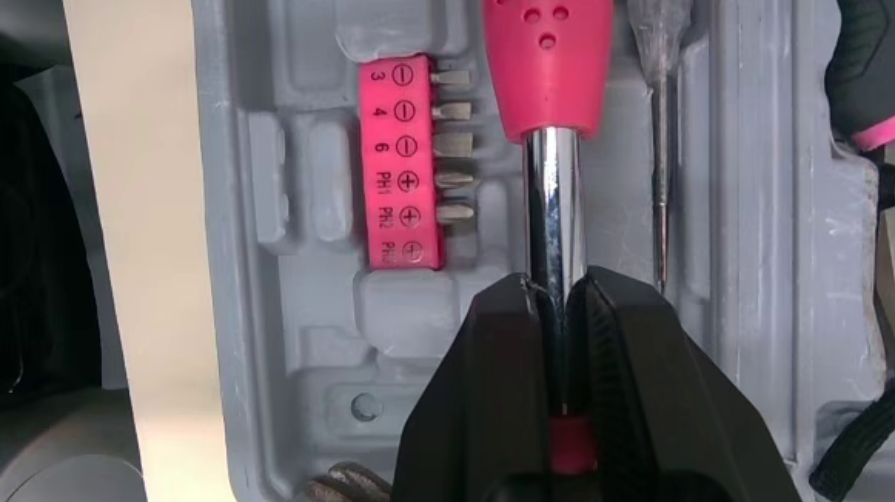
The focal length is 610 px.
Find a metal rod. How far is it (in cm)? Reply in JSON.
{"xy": [556, 242], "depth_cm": 9.7}
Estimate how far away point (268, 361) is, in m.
0.144
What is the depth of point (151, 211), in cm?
16.4
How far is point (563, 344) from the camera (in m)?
0.094
